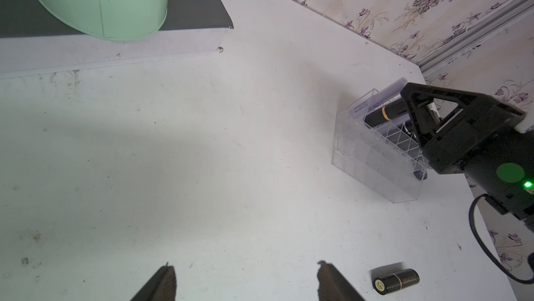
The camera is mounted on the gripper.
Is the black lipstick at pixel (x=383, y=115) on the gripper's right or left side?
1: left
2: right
2: right
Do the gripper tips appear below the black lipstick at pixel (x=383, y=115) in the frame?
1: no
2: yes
2: yes
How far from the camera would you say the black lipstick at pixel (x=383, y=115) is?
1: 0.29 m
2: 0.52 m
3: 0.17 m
1: 0.29 m
